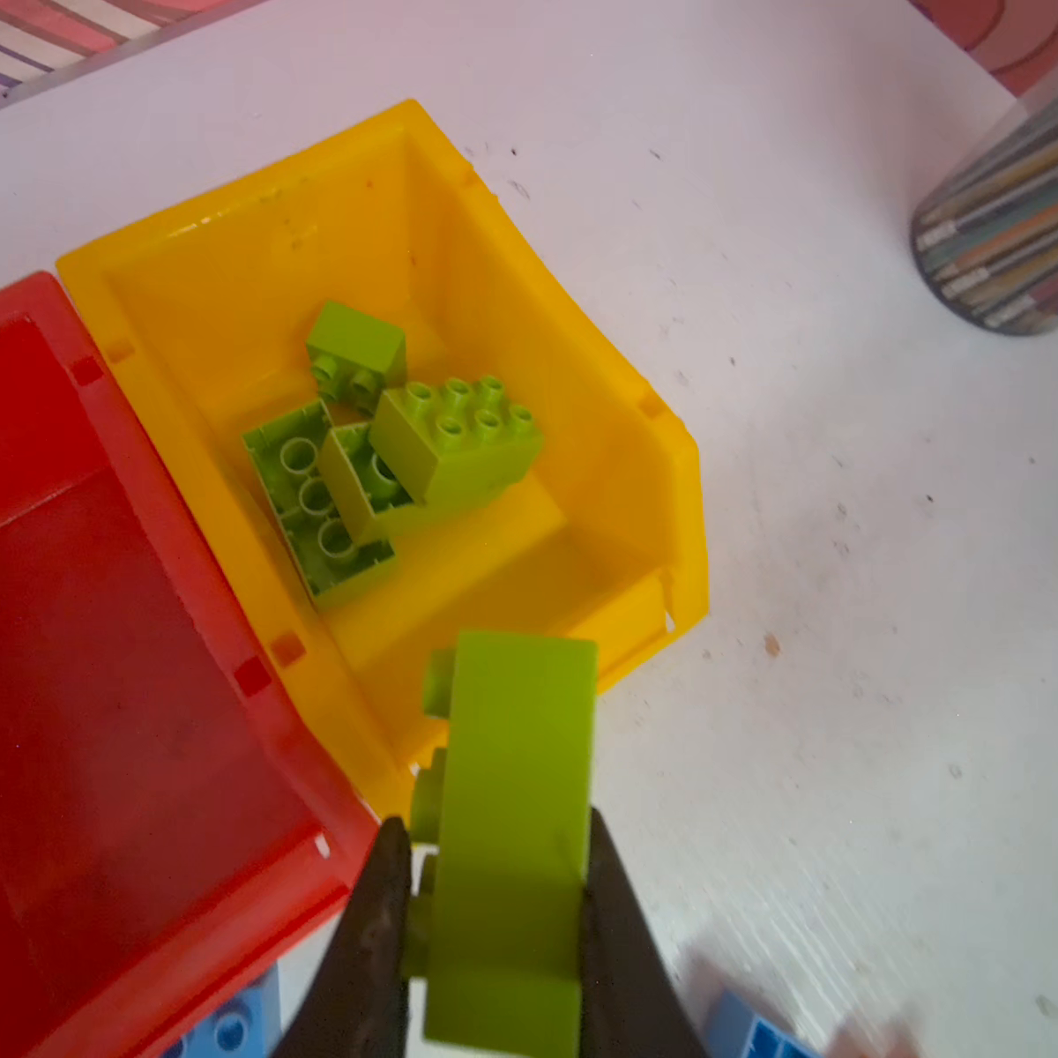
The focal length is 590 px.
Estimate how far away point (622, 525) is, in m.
0.202
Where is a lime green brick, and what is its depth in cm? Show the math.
Position in the image: (339, 563)
Edge pixels: (278, 418), (360, 592)
Apparent span = √((360 − 278)² + (592 − 418)²) = 192 px
Real span ≈ 6.5 cm
Distance from the camera = focal length × real span ÷ apparent span = 590 × 6.5 ÷ 192 = 20.0 cm
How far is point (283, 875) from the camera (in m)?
0.155
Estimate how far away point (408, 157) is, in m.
0.194
